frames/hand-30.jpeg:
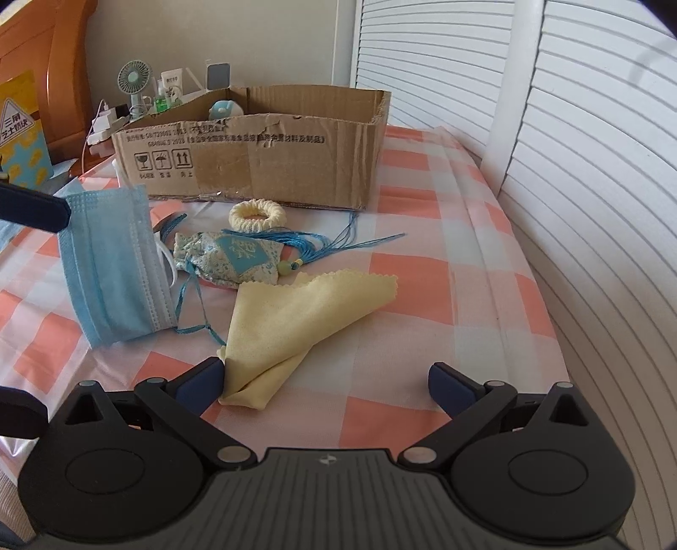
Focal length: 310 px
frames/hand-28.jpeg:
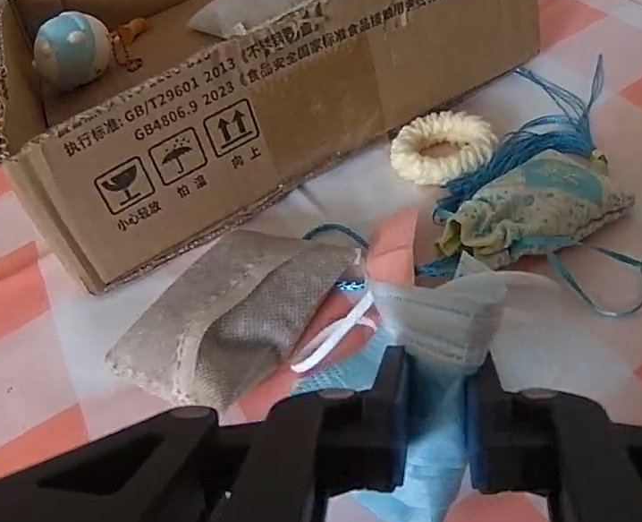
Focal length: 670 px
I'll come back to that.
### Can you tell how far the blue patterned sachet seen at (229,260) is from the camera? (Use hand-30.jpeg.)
Roughly 0.183 m.

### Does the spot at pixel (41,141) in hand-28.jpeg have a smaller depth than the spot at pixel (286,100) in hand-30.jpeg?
Yep.

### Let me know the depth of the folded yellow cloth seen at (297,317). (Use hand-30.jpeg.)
Roughly 0.145 m.

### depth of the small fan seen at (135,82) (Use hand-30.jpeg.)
Roughly 0.606 m.

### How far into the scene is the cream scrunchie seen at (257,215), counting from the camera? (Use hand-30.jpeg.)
Roughly 0.251 m.

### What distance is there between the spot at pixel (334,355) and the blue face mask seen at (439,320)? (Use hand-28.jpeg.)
Roughly 0.104 m.

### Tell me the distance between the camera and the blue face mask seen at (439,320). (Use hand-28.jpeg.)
Roughly 0.133 m.

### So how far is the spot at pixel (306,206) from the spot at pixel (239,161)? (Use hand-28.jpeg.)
Roughly 0.037 m.

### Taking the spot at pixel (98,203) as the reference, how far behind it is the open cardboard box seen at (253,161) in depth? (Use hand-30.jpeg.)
Roughly 0.109 m.

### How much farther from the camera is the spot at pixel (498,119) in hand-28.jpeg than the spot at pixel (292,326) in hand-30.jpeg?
0.162 m.

